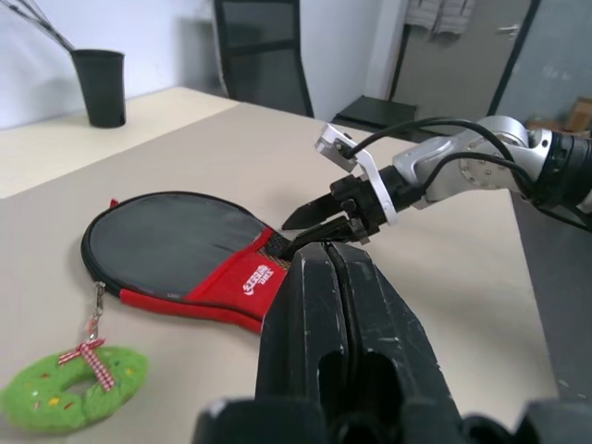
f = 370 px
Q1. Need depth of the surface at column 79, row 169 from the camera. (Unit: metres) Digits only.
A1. 0.521

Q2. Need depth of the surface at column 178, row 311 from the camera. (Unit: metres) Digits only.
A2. 0.304

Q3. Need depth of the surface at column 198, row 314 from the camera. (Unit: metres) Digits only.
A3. 0.304

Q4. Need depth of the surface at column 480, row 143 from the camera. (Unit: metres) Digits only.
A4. 0.323

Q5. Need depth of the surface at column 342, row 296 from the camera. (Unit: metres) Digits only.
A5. 0.070

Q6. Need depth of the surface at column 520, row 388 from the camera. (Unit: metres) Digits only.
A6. 0.291

